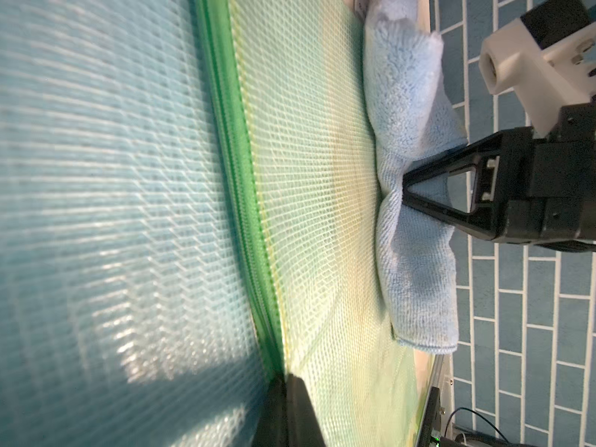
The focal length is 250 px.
(1) I'm wondering how far the surface at (327, 403) is from the surface at (437, 295).
Solution: 11.2 cm
(2) The surface at (348, 22) — depth?
Solution: 14.7 cm
(3) Length of the straight line joining the surface at (342, 223) and the surface at (533, 345)?
Solution: 60.5 cm
(4) Is the surface at (533, 345) or the surface at (209, 187) the nearer one?
Solution: the surface at (209, 187)
(5) Looking at this photo, what's the depth of the surface at (437, 295)?
Solution: 18.4 cm
(6) The surface at (327, 403) and the surface at (570, 18): which of them is farther from the lens?
Solution: the surface at (570, 18)
(7) Give the depth of the surface at (342, 223) relative to the camera.
Solution: 13.7 cm
(8) Estimate the true distance between the surface at (348, 22) and the surface at (570, 18).
Solution: 13.3 cm
